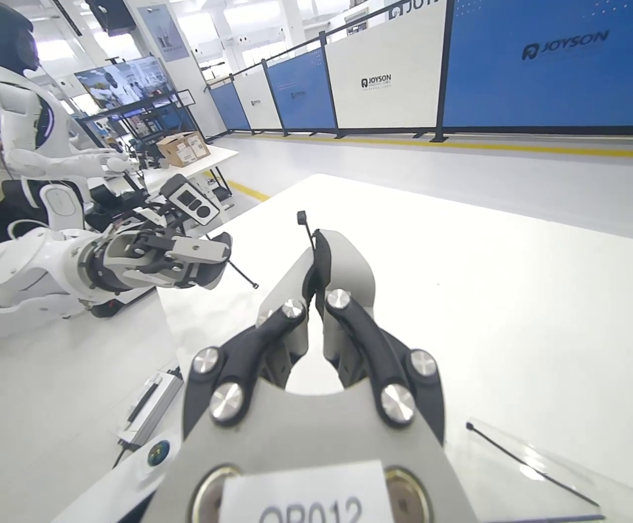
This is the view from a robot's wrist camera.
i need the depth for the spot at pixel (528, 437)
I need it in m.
0.199 m
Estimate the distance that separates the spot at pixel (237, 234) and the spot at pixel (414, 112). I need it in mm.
2461 mm
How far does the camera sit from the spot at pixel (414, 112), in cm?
225.6 cm
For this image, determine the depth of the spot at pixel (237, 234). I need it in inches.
23.6 in
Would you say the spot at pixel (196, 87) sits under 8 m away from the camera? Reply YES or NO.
YES
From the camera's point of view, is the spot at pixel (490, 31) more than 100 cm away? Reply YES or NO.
YES
